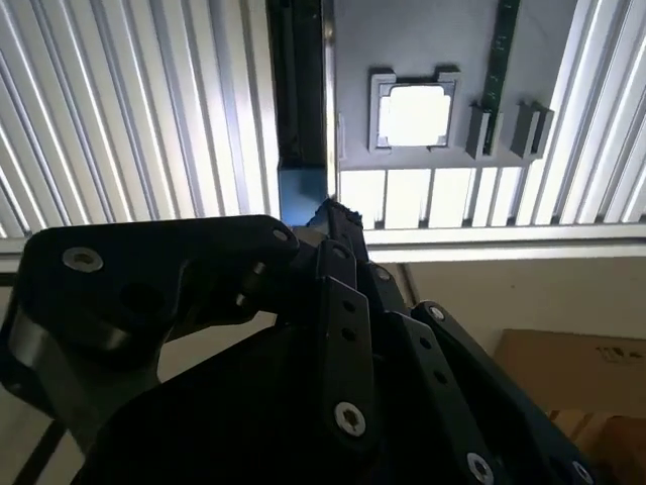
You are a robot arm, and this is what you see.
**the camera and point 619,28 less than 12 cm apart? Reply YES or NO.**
NO

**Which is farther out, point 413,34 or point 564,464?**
point 413,34

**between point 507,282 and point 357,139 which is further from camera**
point 507,282

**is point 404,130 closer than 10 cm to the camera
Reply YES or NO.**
NO

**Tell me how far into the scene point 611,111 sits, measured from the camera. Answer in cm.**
30.2 cm

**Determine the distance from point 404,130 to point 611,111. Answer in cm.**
16.3 cm

